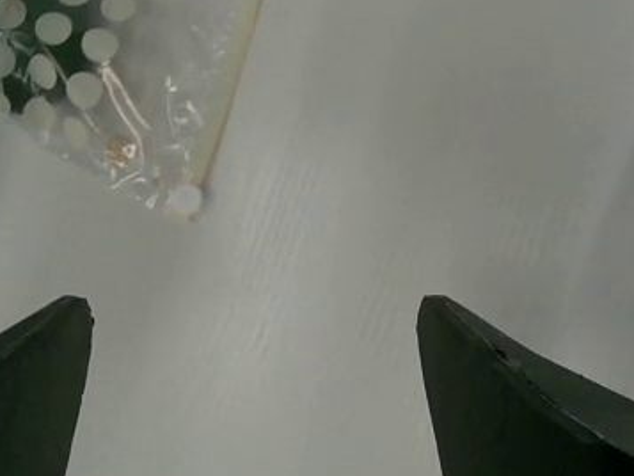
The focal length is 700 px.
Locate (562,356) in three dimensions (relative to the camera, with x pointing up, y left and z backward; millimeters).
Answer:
(-46, -96, -281)

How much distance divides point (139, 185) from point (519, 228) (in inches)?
7.85

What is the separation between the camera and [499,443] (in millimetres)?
103

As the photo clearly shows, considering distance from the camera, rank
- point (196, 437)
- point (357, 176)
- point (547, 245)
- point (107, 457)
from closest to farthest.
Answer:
point (547, 245) → point (357, 176) → point (196, 437) → point (107, 457)

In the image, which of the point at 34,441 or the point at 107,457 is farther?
the point at 107,457

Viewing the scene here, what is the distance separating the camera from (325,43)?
0.328 metres

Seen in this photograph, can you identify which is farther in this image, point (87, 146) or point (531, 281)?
point (87, 146)

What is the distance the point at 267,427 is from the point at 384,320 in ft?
0.263

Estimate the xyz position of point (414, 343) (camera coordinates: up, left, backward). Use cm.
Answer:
(-4.5, -4.2, -30.6)

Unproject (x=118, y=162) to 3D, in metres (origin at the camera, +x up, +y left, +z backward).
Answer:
(0.042, 0.110, -0.377)

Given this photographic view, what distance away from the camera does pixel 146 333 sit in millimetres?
369

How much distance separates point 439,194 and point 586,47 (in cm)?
8.2

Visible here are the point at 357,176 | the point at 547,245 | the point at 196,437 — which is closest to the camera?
the point at 547,245

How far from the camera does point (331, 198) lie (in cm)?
32.5

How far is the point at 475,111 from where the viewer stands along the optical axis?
0.297 m

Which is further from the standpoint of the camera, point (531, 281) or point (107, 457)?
point (107, 457)

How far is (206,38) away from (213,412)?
192mm

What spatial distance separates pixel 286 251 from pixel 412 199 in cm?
6.6

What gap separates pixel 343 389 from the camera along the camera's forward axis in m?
0.320

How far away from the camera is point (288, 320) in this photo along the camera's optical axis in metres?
0.333

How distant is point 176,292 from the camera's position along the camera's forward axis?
361 mm

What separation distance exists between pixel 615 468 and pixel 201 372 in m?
0.299

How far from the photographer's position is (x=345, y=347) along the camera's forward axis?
320mm
